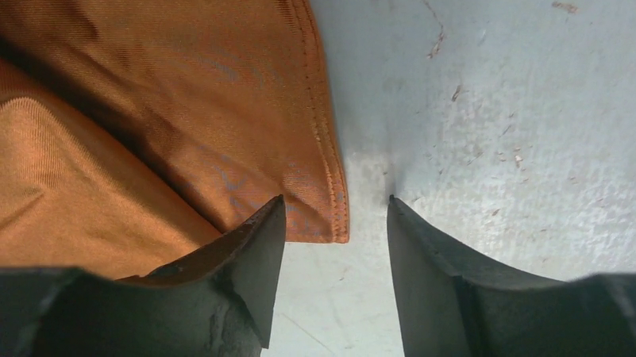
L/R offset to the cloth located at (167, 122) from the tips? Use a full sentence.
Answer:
The left/right displacement of the cloth located at (167, 122) relative to the tool tip is 6.6 centimetres left.
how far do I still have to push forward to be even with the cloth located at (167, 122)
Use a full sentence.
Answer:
Only counting the approach direction, the cloth located at (167, 122) is forward of the fingertip plane by 1.8 centimetres.
